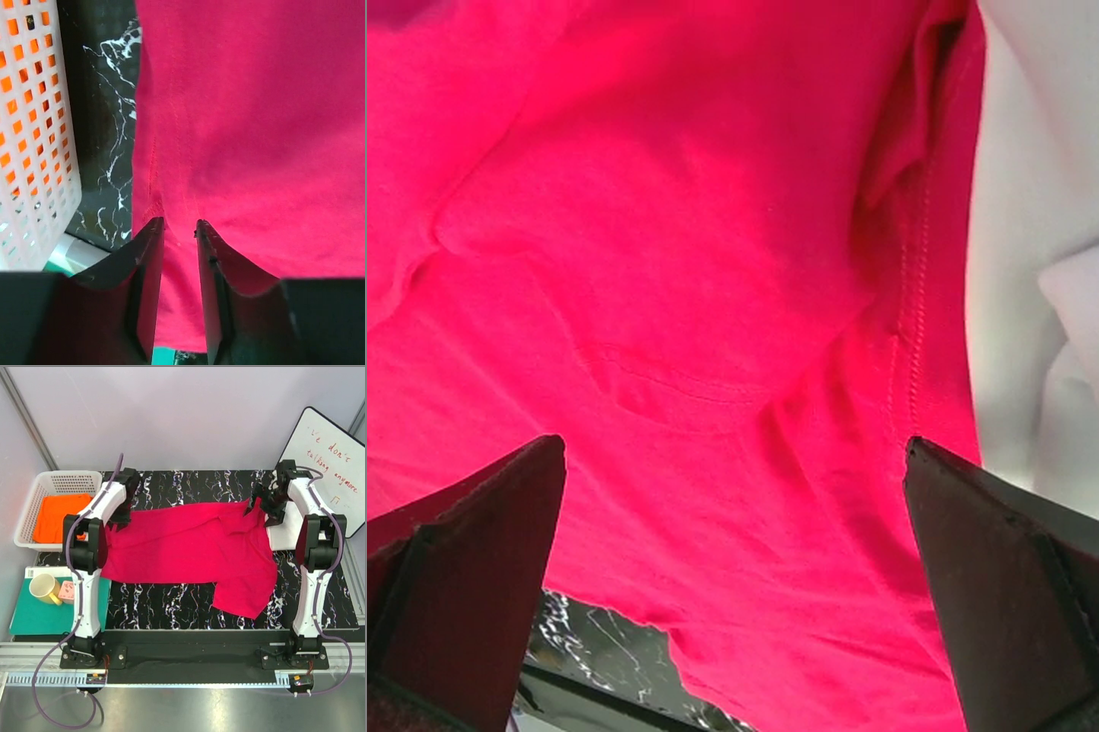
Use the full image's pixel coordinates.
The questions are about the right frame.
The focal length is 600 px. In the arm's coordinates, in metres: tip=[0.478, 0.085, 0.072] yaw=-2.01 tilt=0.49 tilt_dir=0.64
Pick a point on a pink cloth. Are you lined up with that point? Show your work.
Pink cloth: at (625, 230)
Where the gripper would land: (791, 361)
Gap right in the picture ≈ -0.053 m
Gap up in the picture ≈ 0.033 m
Picture right, in the arm's axes = (cos(yaw), sin(yaw)) = (cos(-2.01), sin(-2.01)) = (-0.425, -0.905)
Picture up, in the arm's axes = (-sin(yaw), cos(yaw)) = (0.905, -0.425)
Move = gap right * picture right + gap up * picture up = -0.053 * (-0.425, -0.905) + 0.033 * (0.905, -0.425) = (0.052, 0.034) m
Target = tip + move = (0.478, 0.085) + (0.052, 0.034) = (0.530, 0.119) m
Length of the move = sqrt(0.052^2 + 0.034^2) = 0.062 m
Lined up (within 0.02 m)? 0.062 >= 0.02, so no
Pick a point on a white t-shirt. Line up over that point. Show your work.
White t-shirt: at (1098, 230)
Where the gripper would land: (791, 361)
Gap right in the picture ≈ 0.063 m
Gap up in the picture ≈ 0.066 m
Picture right, in the arm's axes = (cos(yaw), sin(yaw)) = (cos(-2.01), sin(-2.01)) = (-0.425, -0.905)
Picture up, in the arm's axes = (-sin(yaw), cos(yaw)) = (0.905, -0.425)
Move = gap right * picture right + gap up * picture up = 0.063 * (-0.425, -0.905) + 0.066 * (0.905, -0.425) = (0.033, -0.085) m
Target = tip + move = (0.478, 0.085) + (0.033, -0.085) = (0.511, 0.000) m
Length of the move = sqrt(0.033^2 + (-0.085)^2) = 0.091 m
Lined up before the move (within 0.02 m)? 0.091 >= 0.02, so no
